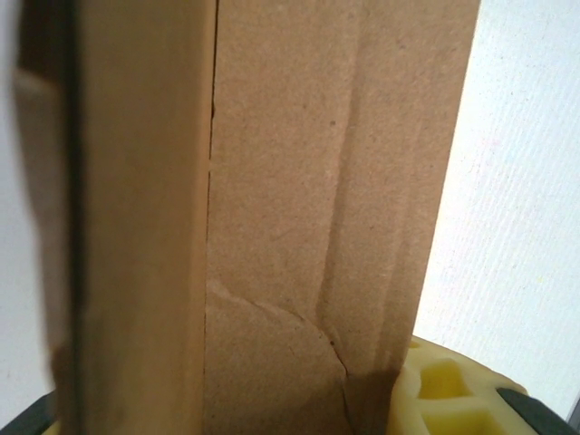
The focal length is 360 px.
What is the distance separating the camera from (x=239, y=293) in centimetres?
6.8

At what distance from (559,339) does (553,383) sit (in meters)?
0.032

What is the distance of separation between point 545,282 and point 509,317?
0.029 meters

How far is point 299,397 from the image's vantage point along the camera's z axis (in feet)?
0.239

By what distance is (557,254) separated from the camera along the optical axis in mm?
200

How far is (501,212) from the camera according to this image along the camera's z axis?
0.611ft

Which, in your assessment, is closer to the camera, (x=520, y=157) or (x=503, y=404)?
(x=503, y=404)

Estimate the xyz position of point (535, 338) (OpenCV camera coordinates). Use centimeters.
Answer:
(14.9, 7.3, 21.1)

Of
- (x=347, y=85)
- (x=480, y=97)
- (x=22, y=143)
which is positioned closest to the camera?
(x=347, y=85)

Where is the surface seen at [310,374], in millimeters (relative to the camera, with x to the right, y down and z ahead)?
(5, 32, 71)

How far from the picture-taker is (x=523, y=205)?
18.8cm

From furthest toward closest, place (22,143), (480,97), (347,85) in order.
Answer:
1. (480,97)
2. (22,143)
3. (347,85)

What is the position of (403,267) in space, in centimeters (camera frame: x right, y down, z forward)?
(2.2, 0.9, 6.7)

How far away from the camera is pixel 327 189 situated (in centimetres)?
6.3

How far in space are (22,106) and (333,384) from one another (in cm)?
14.6

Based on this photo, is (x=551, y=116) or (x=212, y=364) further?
(x=551, y=116)

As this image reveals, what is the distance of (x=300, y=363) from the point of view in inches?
2.77

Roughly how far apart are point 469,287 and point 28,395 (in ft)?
0.738

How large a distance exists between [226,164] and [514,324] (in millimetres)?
215

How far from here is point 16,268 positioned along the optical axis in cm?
14.8

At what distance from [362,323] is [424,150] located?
34mm

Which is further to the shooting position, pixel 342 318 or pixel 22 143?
pixel 22 143

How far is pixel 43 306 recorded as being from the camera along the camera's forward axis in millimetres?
153
